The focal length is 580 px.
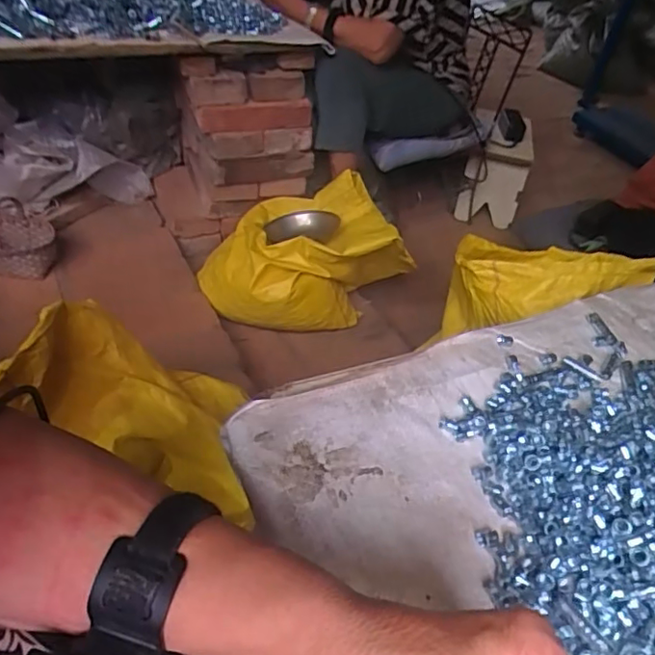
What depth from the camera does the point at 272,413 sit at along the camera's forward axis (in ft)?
1.521

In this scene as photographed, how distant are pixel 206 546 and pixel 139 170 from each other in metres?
1.412

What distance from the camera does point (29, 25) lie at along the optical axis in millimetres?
1064

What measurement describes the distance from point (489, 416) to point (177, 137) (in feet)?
4.399

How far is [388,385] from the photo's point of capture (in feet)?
1.672

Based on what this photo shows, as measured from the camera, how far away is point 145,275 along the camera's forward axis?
1342 mm

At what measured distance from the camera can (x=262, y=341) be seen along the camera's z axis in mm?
1325

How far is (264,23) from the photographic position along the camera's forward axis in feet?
4.011

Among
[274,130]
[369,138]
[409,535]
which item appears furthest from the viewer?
[369,138]

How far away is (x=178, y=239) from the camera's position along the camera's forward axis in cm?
144.9

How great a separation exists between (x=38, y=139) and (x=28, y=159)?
5.5 cm

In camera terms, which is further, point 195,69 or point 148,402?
point 195,69

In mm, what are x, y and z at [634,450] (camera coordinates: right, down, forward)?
(229, 92, 430)

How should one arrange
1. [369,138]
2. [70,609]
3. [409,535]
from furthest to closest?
1. [369,138]
2. [409,535]
3. [70,609]

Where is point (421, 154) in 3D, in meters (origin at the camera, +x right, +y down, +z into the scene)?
(0.263, -0.484, 1.617)

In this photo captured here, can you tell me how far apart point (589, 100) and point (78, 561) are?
2800 millimetres

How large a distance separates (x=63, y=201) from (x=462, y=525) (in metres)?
1.376

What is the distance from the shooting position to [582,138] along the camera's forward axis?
239.2 cm

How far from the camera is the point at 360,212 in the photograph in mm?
1340

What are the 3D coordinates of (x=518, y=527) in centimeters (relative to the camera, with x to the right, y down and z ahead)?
(13.9, 14.5, 41.8)

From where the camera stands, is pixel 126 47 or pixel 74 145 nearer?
pixel 126 47

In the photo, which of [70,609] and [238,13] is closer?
[70,609]
